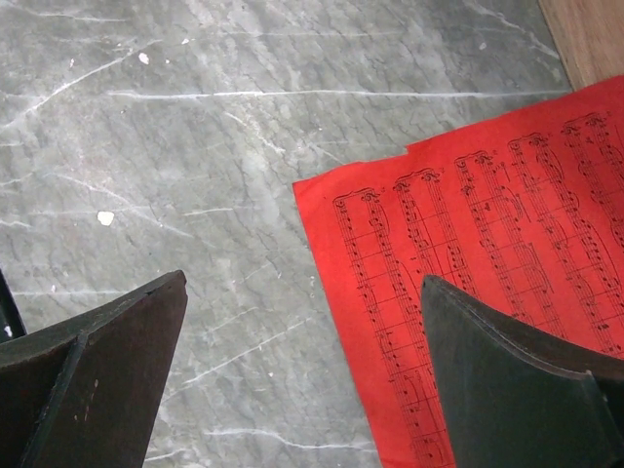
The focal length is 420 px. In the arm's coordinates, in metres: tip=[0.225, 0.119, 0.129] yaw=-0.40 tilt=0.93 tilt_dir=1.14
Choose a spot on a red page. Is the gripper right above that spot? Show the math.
Red page: at (551, 205)
Going straight down, the gripper lands at: (300, 272)
Gap right in the image: about 0.159 m
Gap up in the image: about 0.042 m
Image right, in the arm's axes = (cos(yaw), sin(yaw)) = (cos(-0.40), sin(-0.40)) = (0.921, -0.389)
Image up, in the arm's axes = (-sin(yaw), cos(yaw)) = (0.389, 0.921)
Move = gap right * image right + gap up * image up = 0.159 * (0.921, -0.389) + 0.042 * (0.389, 0.921) = (0.163, -0.023) m
Goal = tip + move = (0.225, 0.119) + (0.163, -0.023) = (0.388, 0.096) m
Length of the move = sqrt(0.163^2 + (-0.023)^2) = 0.165 m
Lined up (within 0.02 m)? 0.165 >= 0.02, so no
